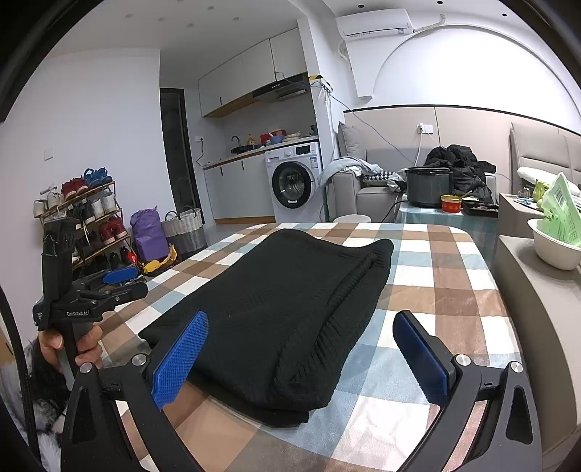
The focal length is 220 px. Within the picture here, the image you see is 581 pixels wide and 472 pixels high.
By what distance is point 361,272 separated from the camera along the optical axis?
347 millimetres

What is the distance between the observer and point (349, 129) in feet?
6.837

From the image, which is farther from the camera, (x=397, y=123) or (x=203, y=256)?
(x=397, y=123)

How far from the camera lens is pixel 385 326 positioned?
0.246m

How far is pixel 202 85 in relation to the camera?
8.529 feet

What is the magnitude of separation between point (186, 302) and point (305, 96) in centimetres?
297.5

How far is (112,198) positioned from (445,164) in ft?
8.784

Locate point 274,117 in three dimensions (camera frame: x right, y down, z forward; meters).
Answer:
(-0.348, -1.832, 2.702)

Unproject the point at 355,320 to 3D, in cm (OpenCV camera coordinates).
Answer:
(6.7, 8.6, 25.2)

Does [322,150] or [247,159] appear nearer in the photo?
[322,150]

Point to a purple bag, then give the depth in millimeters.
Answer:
(147, 232), 1617 millimeters

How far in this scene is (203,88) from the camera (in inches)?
102.92

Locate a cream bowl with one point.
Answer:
[555,250]

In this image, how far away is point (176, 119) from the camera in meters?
2.632

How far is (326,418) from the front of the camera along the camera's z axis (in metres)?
0.146

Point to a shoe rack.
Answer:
[87, 218]

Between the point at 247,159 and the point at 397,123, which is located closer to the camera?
the point at 397,123

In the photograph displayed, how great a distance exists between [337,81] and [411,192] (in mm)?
1871

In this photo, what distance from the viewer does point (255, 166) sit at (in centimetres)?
272.0

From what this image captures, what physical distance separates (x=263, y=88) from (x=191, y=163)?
1.557 metres
